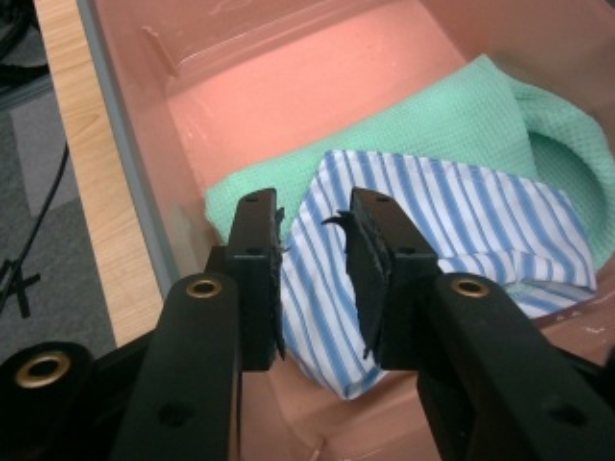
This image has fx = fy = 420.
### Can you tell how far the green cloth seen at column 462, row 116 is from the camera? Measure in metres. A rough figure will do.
0.21 m

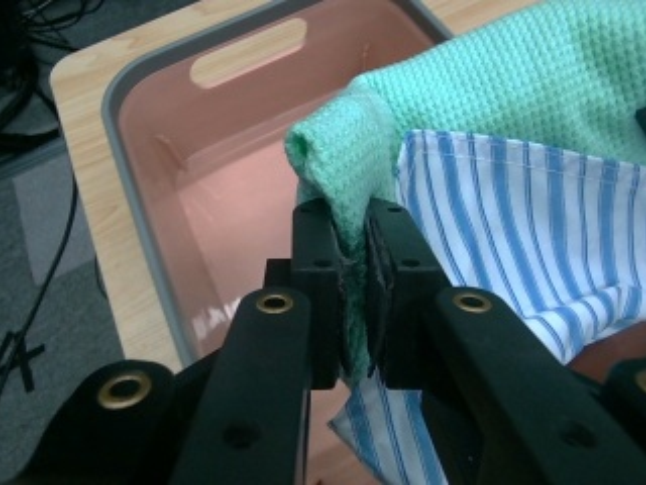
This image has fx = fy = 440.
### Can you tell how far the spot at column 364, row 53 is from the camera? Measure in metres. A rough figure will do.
0.32 m

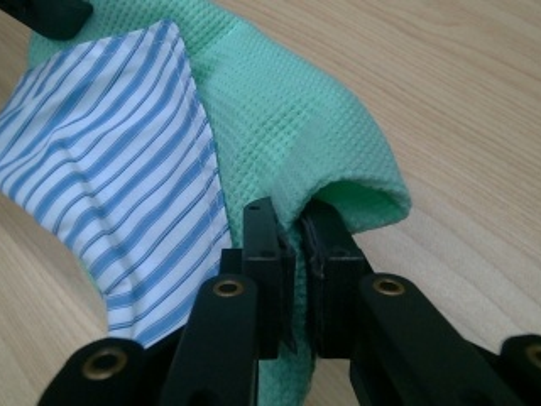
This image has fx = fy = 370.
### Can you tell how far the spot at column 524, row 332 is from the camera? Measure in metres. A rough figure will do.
0.15 m

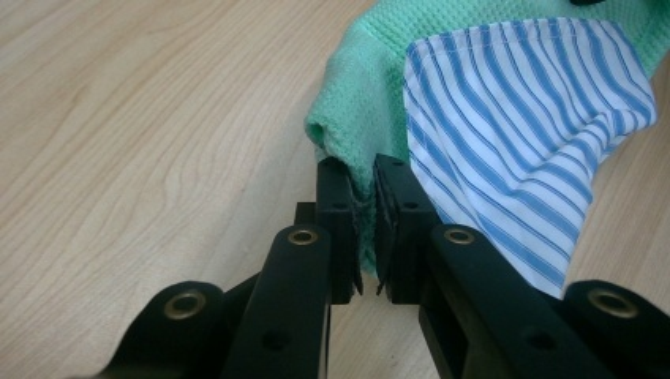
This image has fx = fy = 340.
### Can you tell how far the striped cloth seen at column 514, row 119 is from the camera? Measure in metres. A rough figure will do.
0.14 m

